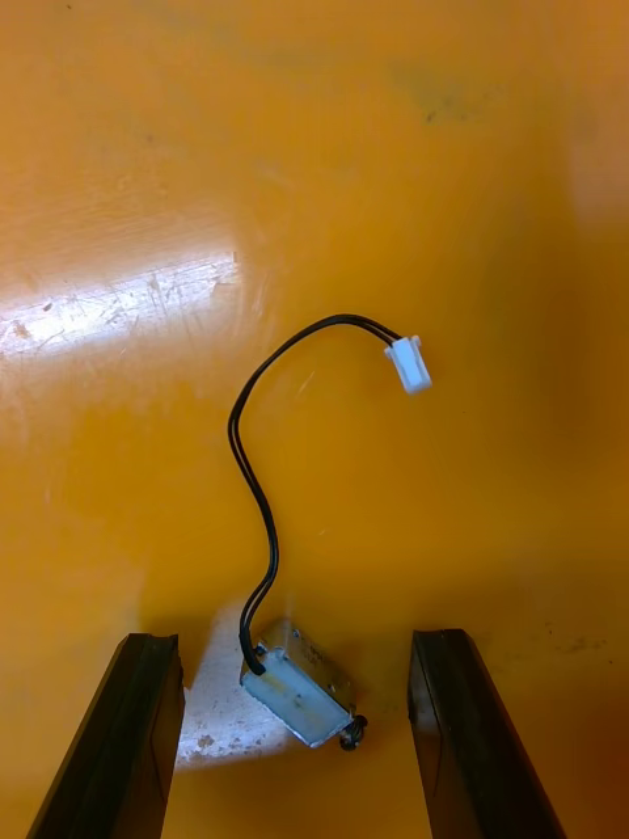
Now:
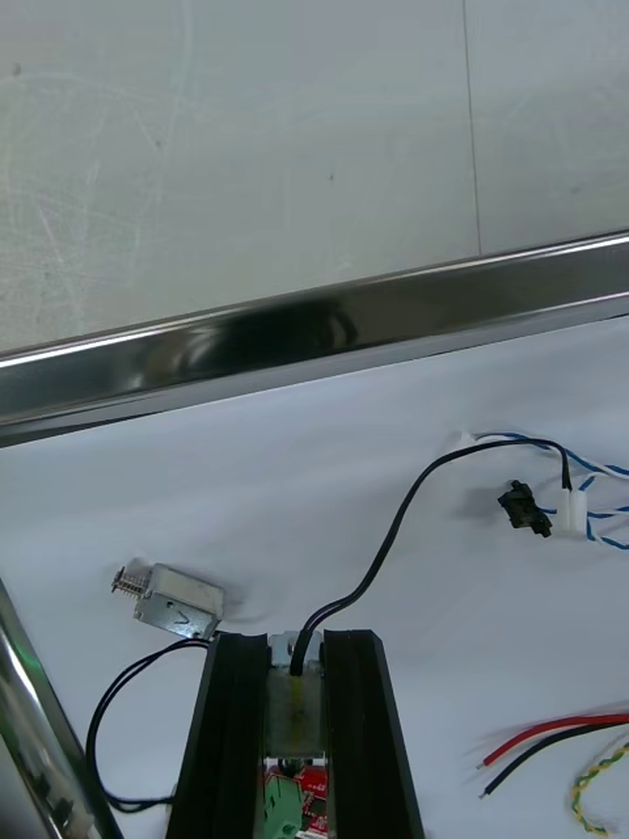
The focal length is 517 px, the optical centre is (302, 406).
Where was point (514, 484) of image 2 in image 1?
out of view
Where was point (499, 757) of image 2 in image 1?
out of view
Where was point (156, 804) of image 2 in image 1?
out of view
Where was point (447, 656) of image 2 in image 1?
out of view
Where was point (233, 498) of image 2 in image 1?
out of view
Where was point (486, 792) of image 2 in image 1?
out of view
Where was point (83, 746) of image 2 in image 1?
out of view
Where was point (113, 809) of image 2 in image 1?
out of view
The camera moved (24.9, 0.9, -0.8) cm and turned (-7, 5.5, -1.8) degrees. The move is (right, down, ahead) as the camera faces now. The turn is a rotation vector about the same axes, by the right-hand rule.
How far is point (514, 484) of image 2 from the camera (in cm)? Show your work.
In image 1: out of view, so can't triangulate
Depth by eye ≈ 13.5 cm
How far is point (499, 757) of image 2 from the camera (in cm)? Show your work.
In image 1: out of view, so can't triangulate
Depth by eye ≈ 17.0 cm
